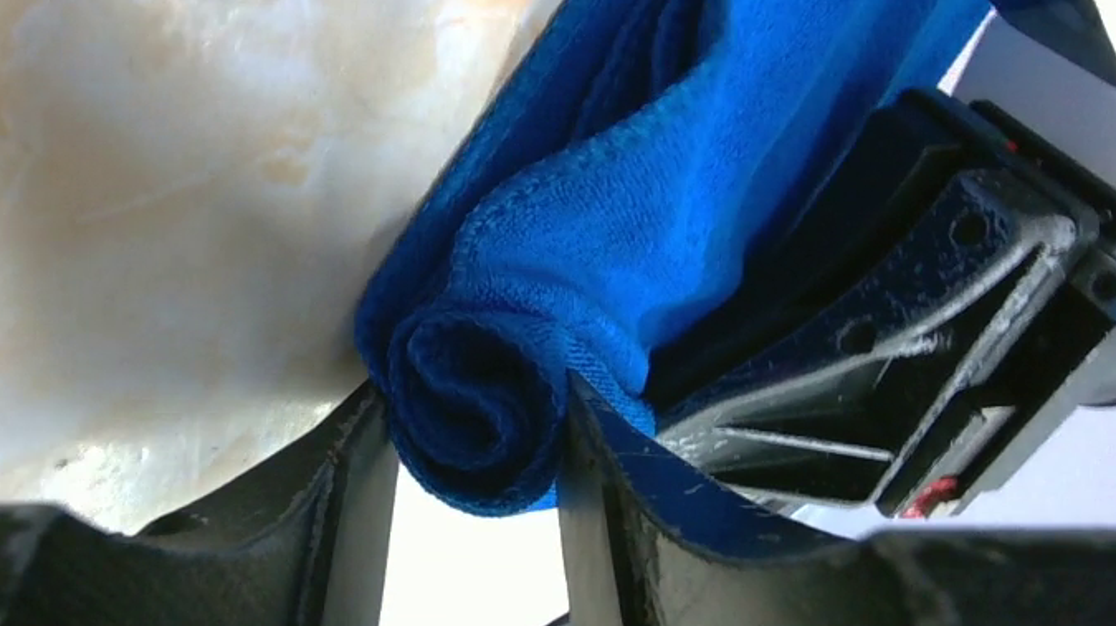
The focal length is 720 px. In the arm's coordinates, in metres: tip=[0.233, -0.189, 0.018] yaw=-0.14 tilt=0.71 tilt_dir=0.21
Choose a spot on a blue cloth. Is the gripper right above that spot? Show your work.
Blue cloth: at (759, 12)
Going straight down, the gripper lands at: (471, 386)
Gap right in the image ≈ 0.071 m
Gap up in the image ≈ 0.064 m
Image right, in the arm's axes = (cos(yaw), sin(yaw)) = (cos(-0.14), sin(-0.14)) = (0.990, -0.140)
Image up, in the arm's axes = (-sin(yaw), cos(yaw)) = (0.140, 0.990)
Move = gap right * image right + gap up * image up = 0.071 * (0.990, -0.140) + 0.064 * (0.140, 0.990) = (0.079, 0.053) m
Target = tip + move = (0.233, -0.189) + (0.079, 0.053) = (0.312, -0.136) m
Length of the move = sqrt(0.079^2 + 0.053^2) = 0.095 m
Lined up (within 0.02 m)? 0.095 >= 0.02, so no
